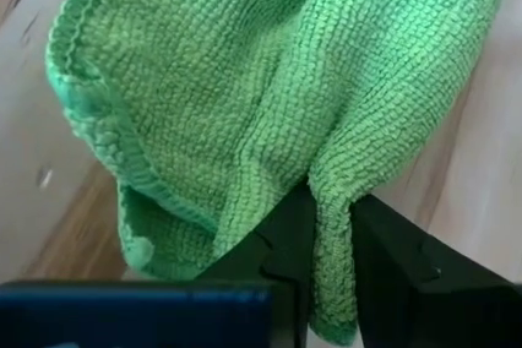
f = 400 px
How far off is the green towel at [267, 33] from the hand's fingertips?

4.9 centimetres

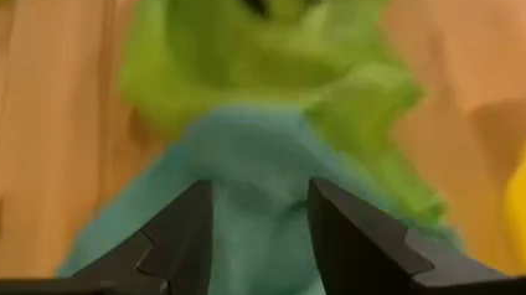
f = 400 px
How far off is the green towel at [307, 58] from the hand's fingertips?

15.4 centimetres

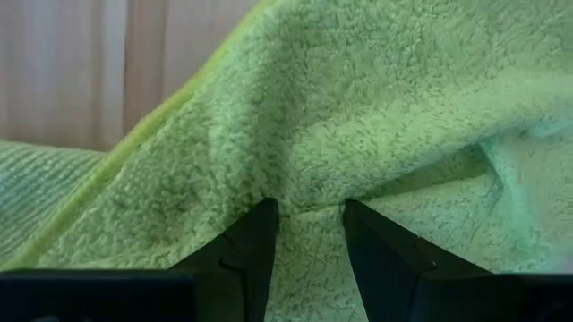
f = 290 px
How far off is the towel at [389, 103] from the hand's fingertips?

4.9 centimetres

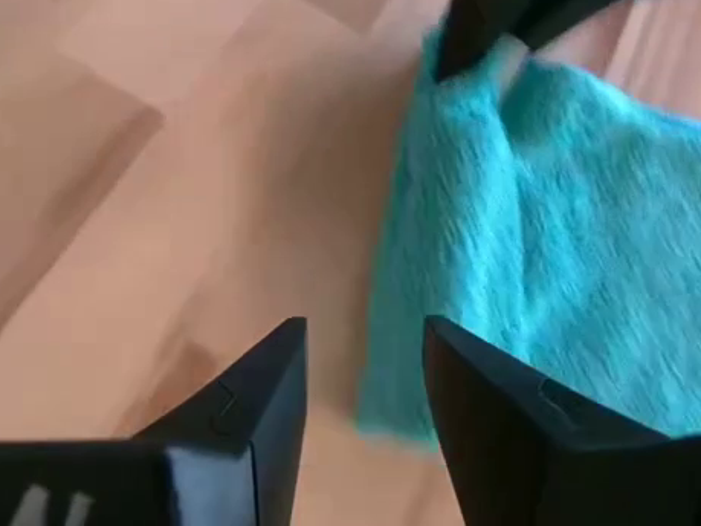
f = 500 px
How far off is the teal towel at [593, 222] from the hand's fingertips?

12.7 centimetres

